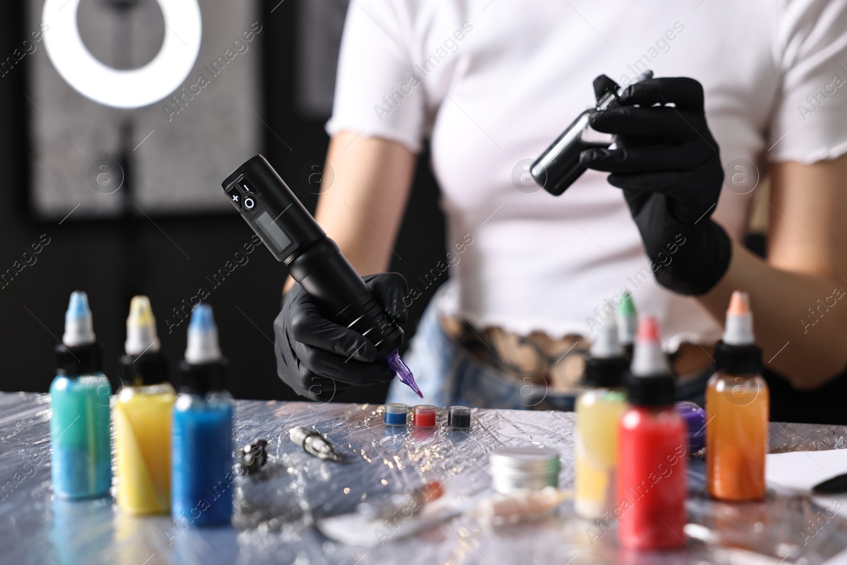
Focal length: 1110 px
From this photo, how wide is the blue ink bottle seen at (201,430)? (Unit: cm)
3.1 cm

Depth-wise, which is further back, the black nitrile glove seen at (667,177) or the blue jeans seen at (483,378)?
the blue jeans

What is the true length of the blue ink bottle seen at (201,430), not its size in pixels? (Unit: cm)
11.5 cm

